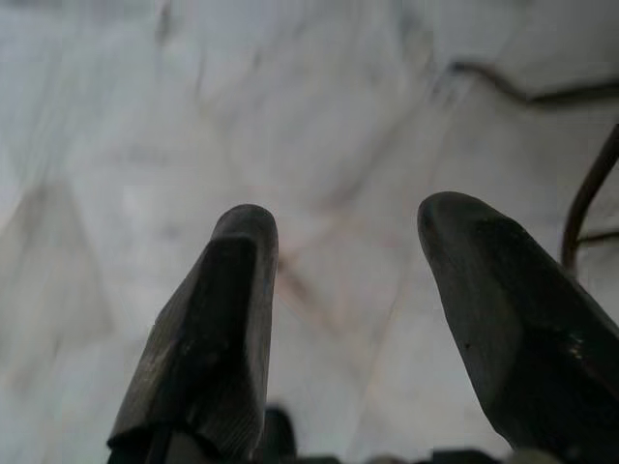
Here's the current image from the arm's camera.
further back: the black table leg at <585, 198> or the point at <344, 277>: point at <344, 277>
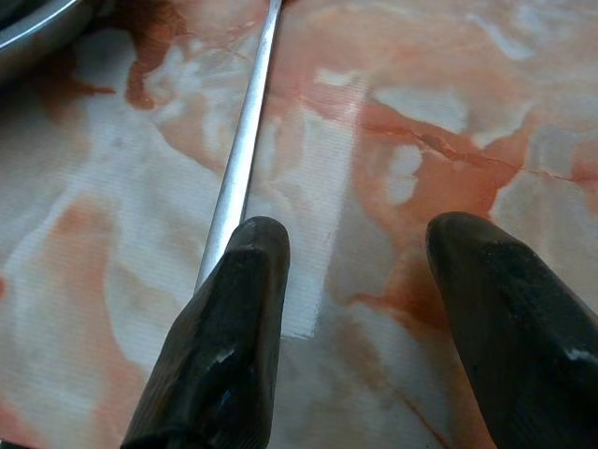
further back: the handle at <245, 140> or the point at <456, 52>: point at <456, 52>
